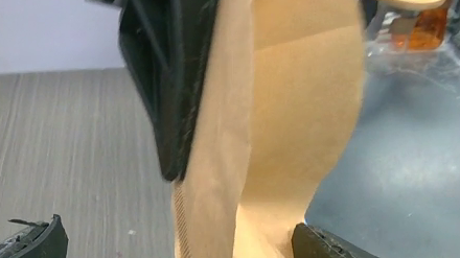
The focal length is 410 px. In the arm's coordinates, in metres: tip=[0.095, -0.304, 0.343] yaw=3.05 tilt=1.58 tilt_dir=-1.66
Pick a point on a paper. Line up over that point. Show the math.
Paper: pixel (283, 86)
Spot straight below the gripper: (178, 233)
Error right in the image ≈ 0.031 m
Error up in the image ≈ 0.013 m
Image right, in the arm's axes = (cos(yaw), sin(yaw)) = (cos(3.05), sin(3.05)) = (-0.996, 0.091)
Image up, in the arm's axes = (-sin(yaw), cos(yaw)) = (-0.091, -0.996)
Move = error right · image right + error up · image up = 0.031 · (-0.996, 0.091) + 0.013 · (-0.091, -0.996) = (-0.032, -0.010) m
Goal = tip + move = (0.095, -0.304) + (-0.032, -0.010) = (0.063, -0.314) m
Length of the move = √((-0.032)² + (-0.010)²) = 0.034 m
Lined up before moving (within 0.02 m)? 0.034 ≥ 0.02, so no
